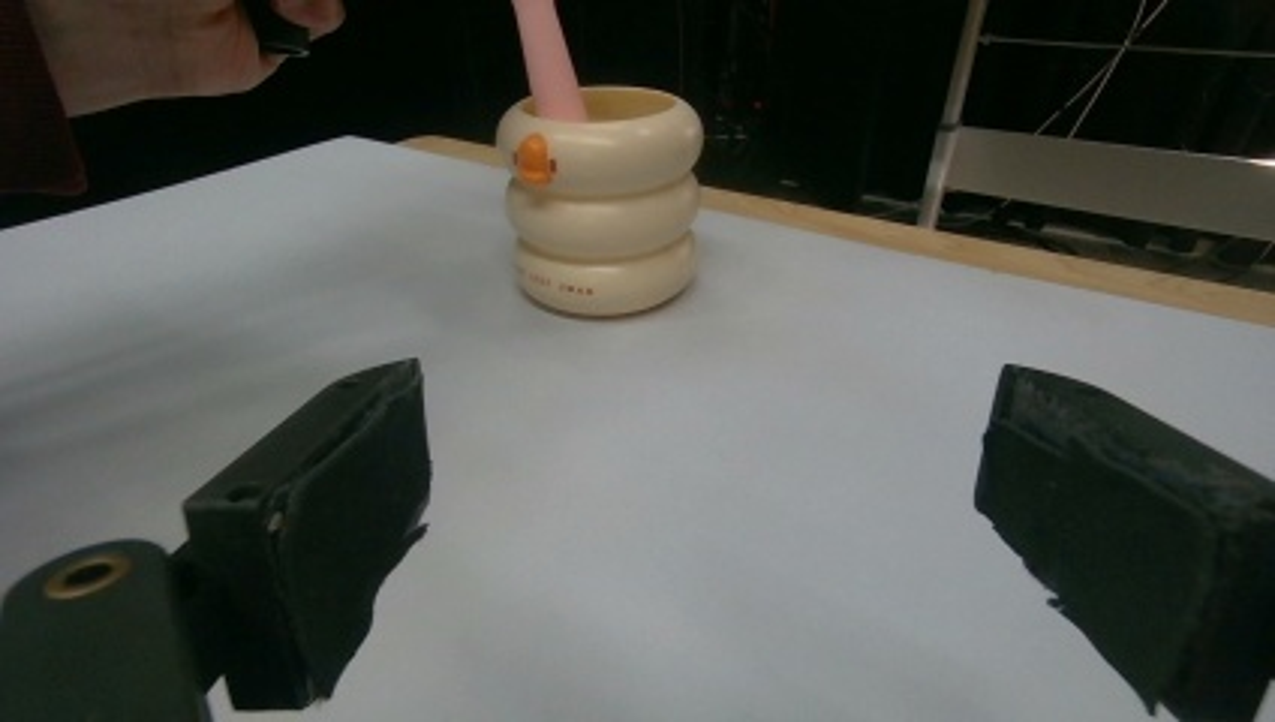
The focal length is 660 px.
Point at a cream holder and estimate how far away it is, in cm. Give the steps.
Pixel: (602, 188)
Edges: (506, 201), (699, 201)
Apparent span = 699 − 506 = 193 px
Actual span ≈ 9.6 cm
Distance from the camera = focal length × actual span / apparent span = 660 × 9.6 / 193 = 32.8 cm
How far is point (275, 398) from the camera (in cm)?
29.1
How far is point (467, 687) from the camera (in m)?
0.179
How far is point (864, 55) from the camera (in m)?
1.582
